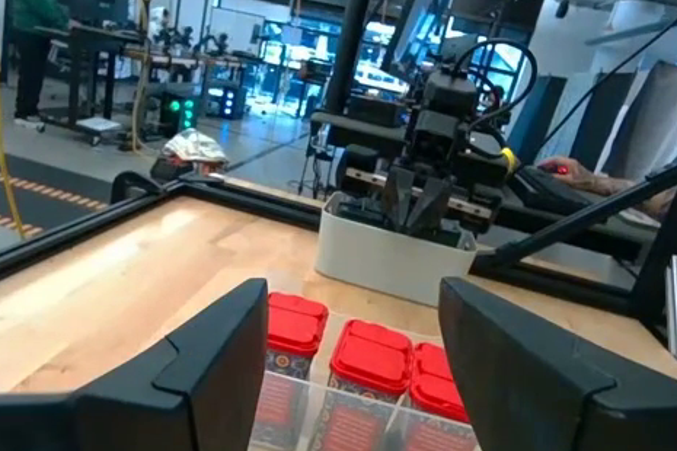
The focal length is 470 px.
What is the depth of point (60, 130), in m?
4.534
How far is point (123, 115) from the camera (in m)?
4.806
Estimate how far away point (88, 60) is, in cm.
429.0
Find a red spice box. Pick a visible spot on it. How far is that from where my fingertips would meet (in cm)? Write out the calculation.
Where the fingertips would meet: at (349, 305), depth ≈ 11.0 cm
Red spice box: at (370, 361), depth ≈ 28.6 cm
Ahead = object depth − fingertip depth = 28.6 − 11.0 = 17.6 cm
Right of the fingertips ≈ 2.9 cm
Down from the fingertips ≈ 6.5 cm
Straight-line distance = √(ahead² + right² + down²) = √(17.6² + 2.9² + 6.5²) = 19.0 cm
